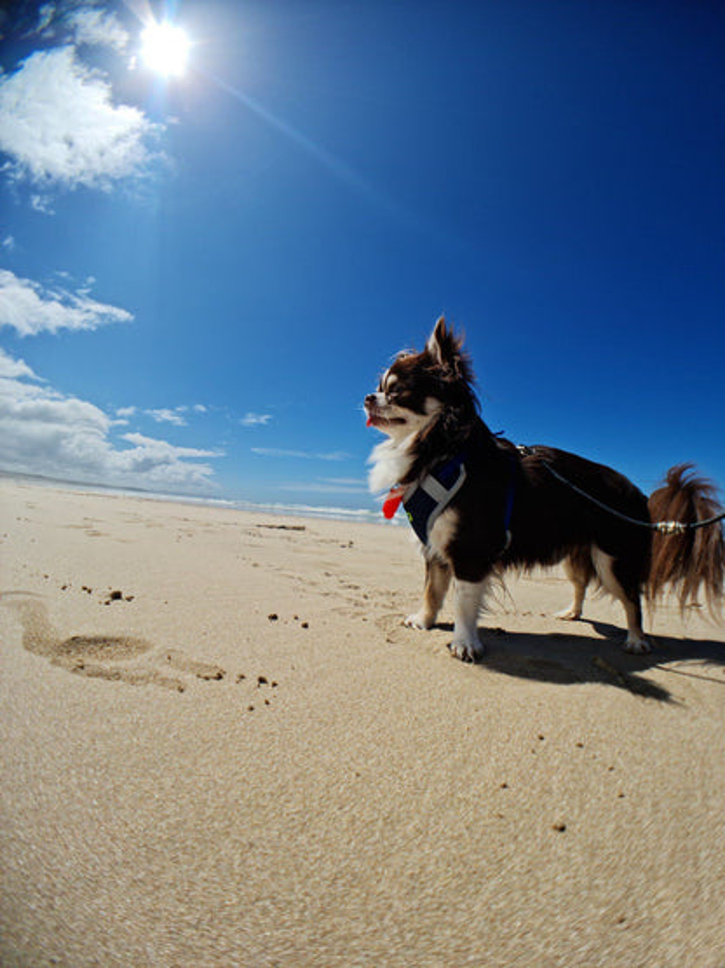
1. what's the real distance the spot at pixel (417, 395) to the blue and white harness at pixel (441, 496)
(in metres) Roughly is fine.
about 0.11 m
2. I'd like to know the distance between the spot at pixel (593, 536) and the spot at pixel (518, 538). (in metres) Roughly is fine.
about 0.10 m
3. So how far away from us is the blue and white harness in this picture (metres)? Roughly is fine.
about 0.50 m
4. I'm checking: the spot at pixel (417, 395) further than 0.4 m from the camera?
yes
5. What distance separates the spot at pixel (415, 431) from the camera (metres)? Roughly is fine.
about 0.55 m
6. From where this photo was taken, how far away is the spot at pixel (593, 536) (metres)? Roughly is fine.
about 0.57 m
7. Please report the distance between the lens and the spot at pixel (518, 538). (in metres) Roughly is fine.
about 0.53 m
